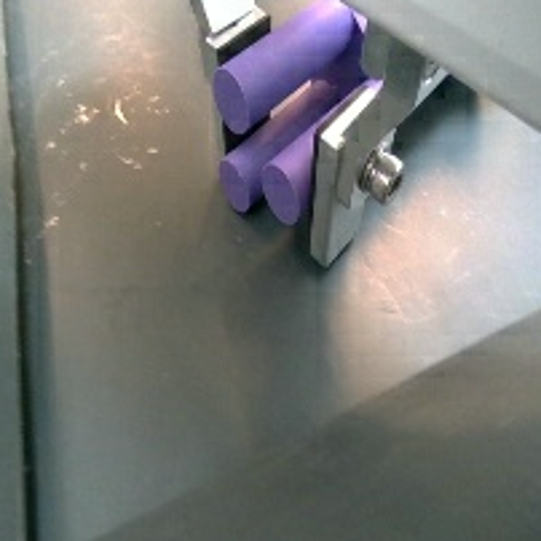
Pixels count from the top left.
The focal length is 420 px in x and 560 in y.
Input: Compute the depth difference, point (153, 183) minus point (346, 445). Give it in m. Number only.
Output: 0.065
Input: For point (494, 309) and point (403, 108), which is farther from the camera?
Output: point (494, 309)
Input: With point (437, 416) as zero, what's the depth of point (445, 159)? Give it in m. Number only.
Output: 0.081
Input: Can you tell how far point (245, 79) is from the camera? Give it in m. Number only.
Output: 0.120
Input: How far is point (445, 159) away from point (494, 309)? Give it in m. Number only.
Output: 0.057
